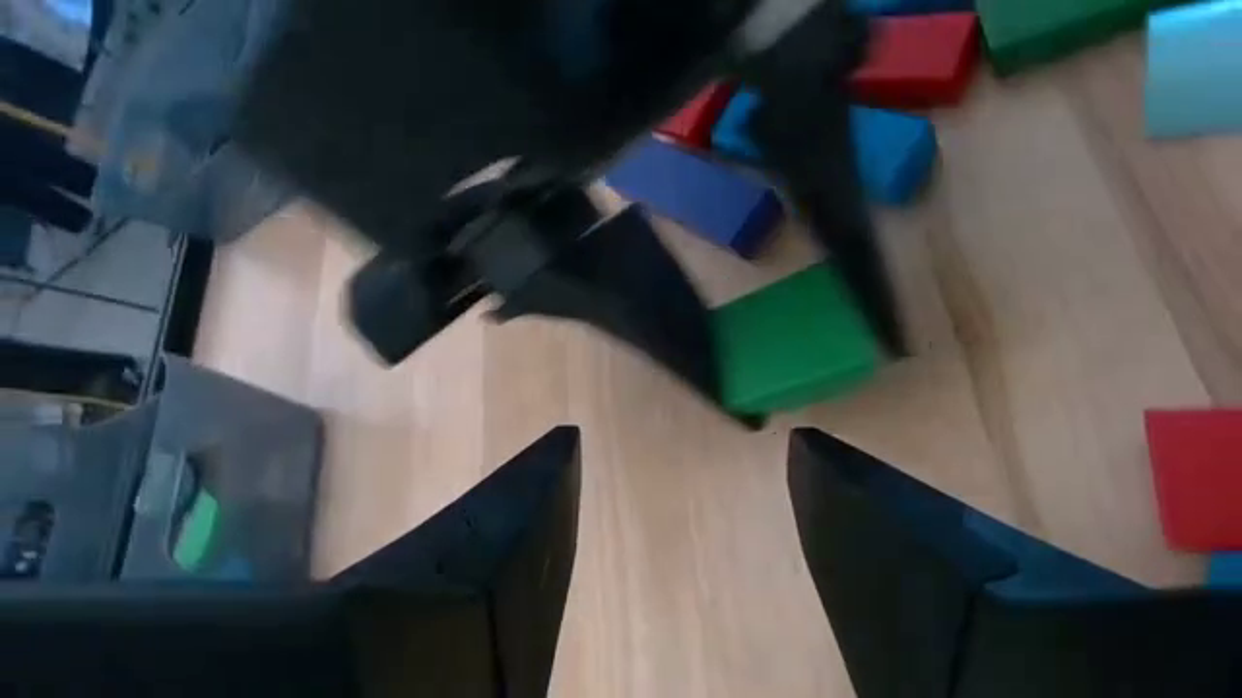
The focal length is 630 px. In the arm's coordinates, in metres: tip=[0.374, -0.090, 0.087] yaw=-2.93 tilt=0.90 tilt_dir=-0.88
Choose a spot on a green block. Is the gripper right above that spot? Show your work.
Green block: pixel (796, 340)
Spot straight below the gripper: (826, 533)
Offset right in the picture ≈ 0.009 m (measured parallel to the ground, though from here the point appears left of the landing spot)
Offset up in the picture ≈ 0.042 m
Picture right, in the arm's axes = (cos(yaw), sin(yaw)) = (cos(-2.93), sin(-2.93)) = (-0.978, -0.210)
Picture up, in the arm's axes = (-sin(yaw), cos(yaw)) = (0.210, -0.978)
Move = offset right * picture right + offset up * picture up = 0.009 * (-0.978, -0.210) + 0.042 * (0.210, -0.978) = (0.000, -0.043) m
Goal = tip + move = (0.374, -0.090) + (0.000, -0.043) = (0.374, -0.133) m
Length of the move = sqrt(0.000^2 + (-0.043)^2) = 0.043 m
Lined up (within 0.02 m)? 0.043 >= 0.02, so no
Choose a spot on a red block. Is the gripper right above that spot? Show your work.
Red block: pixel (1192, 435)
Spot straight below the gripper: (826, 533)
Offset right in the picture ≈ 0.084 m
Offset up in the picture ≈ 0.011 m
Picture right, in the arm's axes = (cos(yaw), sin(yaw)) = (cos(-2.93), sin(-2.93)) = (-0.978, -0.210)
Picture up, in the arm's axes = (-sin(yaw), cos(yaw)) = (0.210, -0.978)
Move = offset right * picture right + offset up * picture up = 0.084 * (-0.978, -0.210) + 0.011 * (0.210, -0.978) = (-0.080, -0.028) m
Goal = tip + move = (0.374, -0.090) + (-0.080, -0.028) = (0.294, -0.118) m
Length of the move = sqrt((-0.080)^2 + (-0.028)^2) = 0.085 m
Lined up (within 0.02 m)? 0.085 >= 0.02, so no
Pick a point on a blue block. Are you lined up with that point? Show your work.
Blue block: pixel (687, 187)
Spot straight below the gripper: (826, 533)
Offset right in the picture ≈ -0.031 m
Offset up in the picture ≈ 0.127 m
Picture right, in the arm's axes = (cos(yaw), sin(yaw)) = (cos(-2.93), sin(-2.93)) = (-0.978, -0.210)
Picture up, in the arm's axes = (-sin(yaw), cos(yaw)) = (0.210, -0.978)
Move = offset right * picture right + offset up * picture up = -0.031 * (-0.978, -0.210) + 0.127 * (0.210, -0.978) = (0.057, -0.118) m
Goal = tip + move = (0.374, -0.090) + (0.057, -0.118) = (0.431, -0.208) m
Length of the move = sqrt(0.057^2 + (-0.118)^2) = 0.131 m
Lined up (within 0.02 m)? 0.131 >= 0.02, so no
